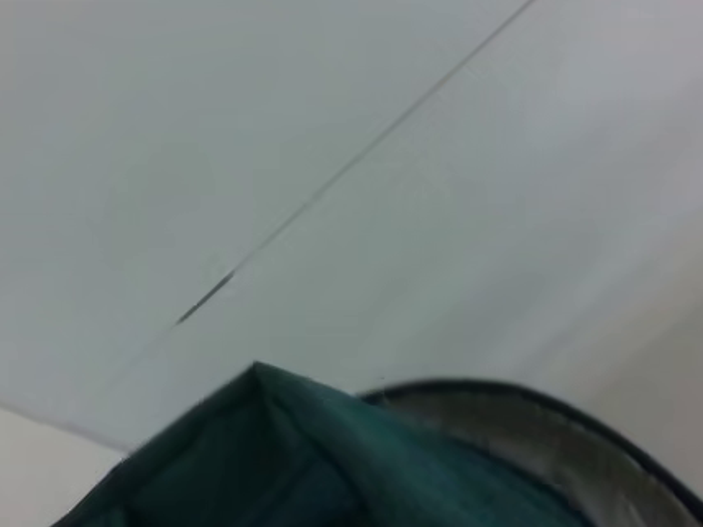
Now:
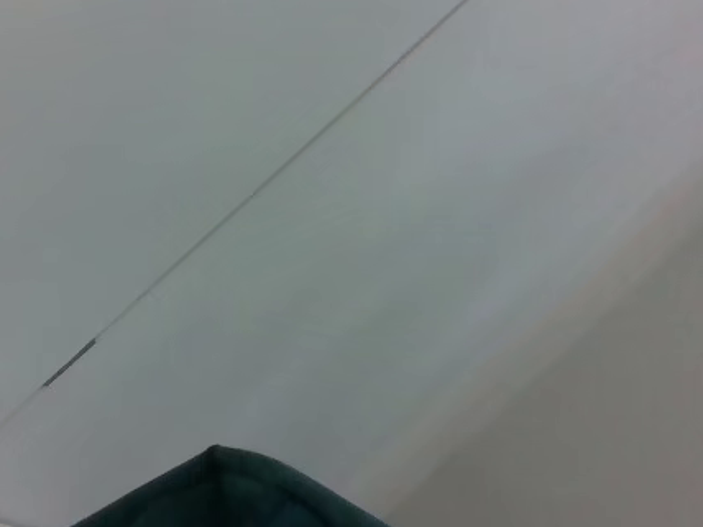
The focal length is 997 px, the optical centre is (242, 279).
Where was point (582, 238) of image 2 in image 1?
out of view
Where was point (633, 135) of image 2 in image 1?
out of view
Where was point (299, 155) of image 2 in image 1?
[436, 89]
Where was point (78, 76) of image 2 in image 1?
[220, 7]
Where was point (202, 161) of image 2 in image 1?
[338, 96]
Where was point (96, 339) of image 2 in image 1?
[228, 277]
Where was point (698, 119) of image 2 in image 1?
out of view
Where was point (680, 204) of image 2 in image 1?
out of view
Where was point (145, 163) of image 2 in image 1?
[282, 98]
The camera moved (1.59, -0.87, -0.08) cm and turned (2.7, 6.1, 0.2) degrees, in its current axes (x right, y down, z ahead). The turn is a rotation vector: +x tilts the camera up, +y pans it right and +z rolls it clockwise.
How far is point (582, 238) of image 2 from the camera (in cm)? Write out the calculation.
In image 1: out of view, so can't triangulate
Depth ≈ 123.5 cm
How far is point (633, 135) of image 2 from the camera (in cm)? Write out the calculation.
In image 1: out of view, so can't triangulate
Depth ≈ 108.4 cm
